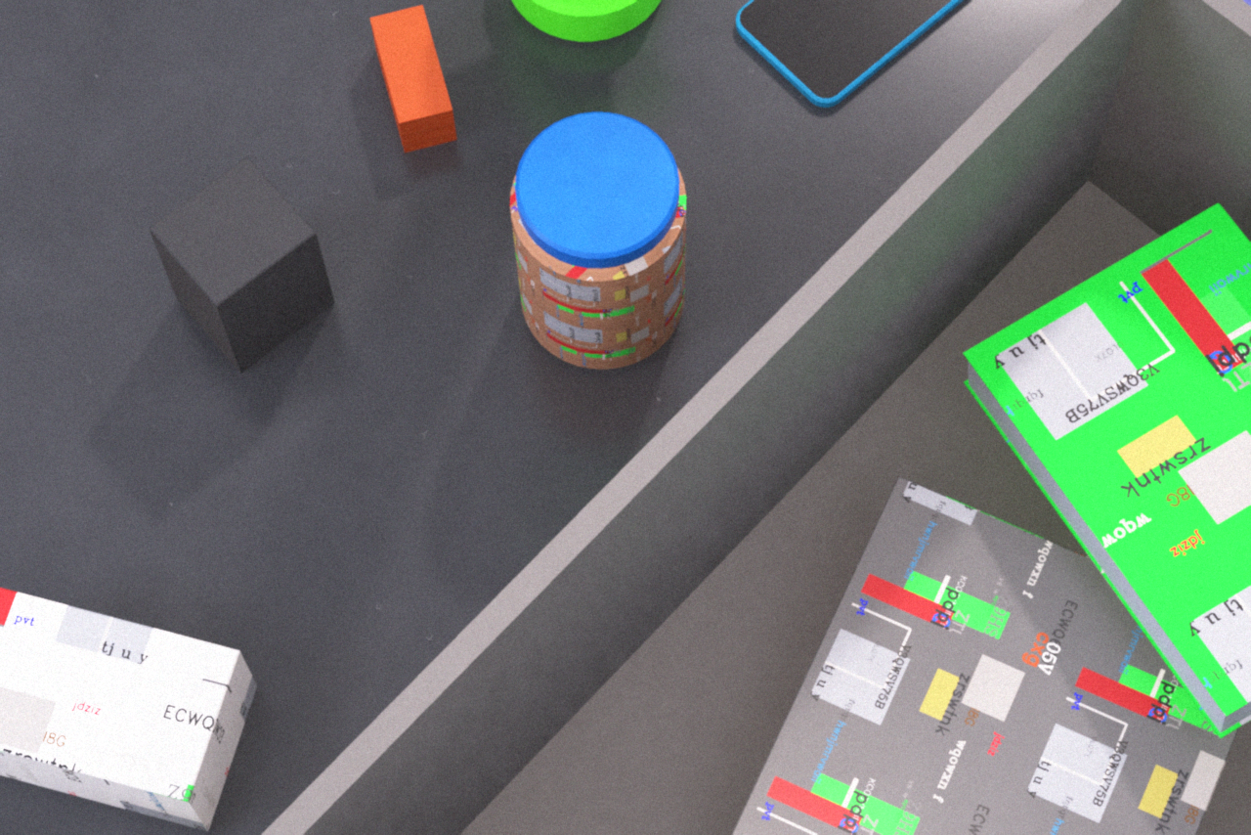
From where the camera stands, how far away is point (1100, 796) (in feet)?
4.189

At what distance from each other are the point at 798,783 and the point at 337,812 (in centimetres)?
25.3

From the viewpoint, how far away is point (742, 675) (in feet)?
4.455

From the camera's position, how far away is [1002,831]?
127.1cm

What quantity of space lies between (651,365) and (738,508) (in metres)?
0.126

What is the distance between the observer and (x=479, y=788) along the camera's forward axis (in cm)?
129.7

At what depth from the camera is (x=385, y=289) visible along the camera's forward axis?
1.444 meters

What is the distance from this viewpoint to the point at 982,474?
1.397 meters

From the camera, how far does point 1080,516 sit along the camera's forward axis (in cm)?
128.5

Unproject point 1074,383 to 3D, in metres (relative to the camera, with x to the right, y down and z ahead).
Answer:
(0.216, -0.016, 1.304)

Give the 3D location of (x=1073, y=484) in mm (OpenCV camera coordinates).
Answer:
(212, 32, 1283)

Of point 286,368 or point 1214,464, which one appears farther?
point 286,368

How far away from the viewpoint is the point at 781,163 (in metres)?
1.470

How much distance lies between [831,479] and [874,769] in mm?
176

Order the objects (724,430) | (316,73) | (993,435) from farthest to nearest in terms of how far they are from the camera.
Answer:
(316,73) > (993,435) > (724,430)

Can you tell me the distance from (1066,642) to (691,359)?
25.6cm

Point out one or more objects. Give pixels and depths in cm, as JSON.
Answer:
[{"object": "block", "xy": [413, 78], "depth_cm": 145.4}]

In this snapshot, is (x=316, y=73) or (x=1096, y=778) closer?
(x=1096, y=778)
